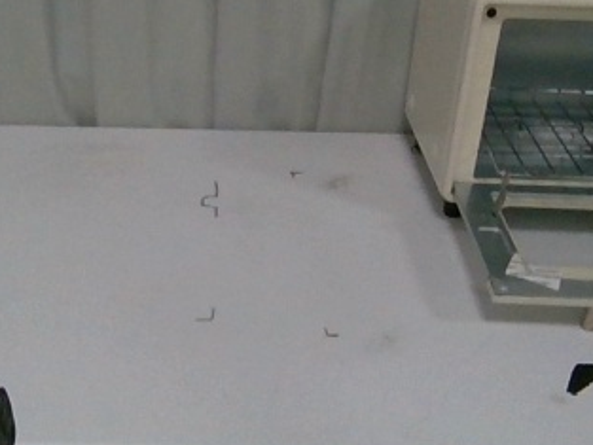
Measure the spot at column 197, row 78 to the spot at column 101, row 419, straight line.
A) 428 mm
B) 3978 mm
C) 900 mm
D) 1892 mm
A
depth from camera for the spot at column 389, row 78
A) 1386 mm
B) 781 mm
B
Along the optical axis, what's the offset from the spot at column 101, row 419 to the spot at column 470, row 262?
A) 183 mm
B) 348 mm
A
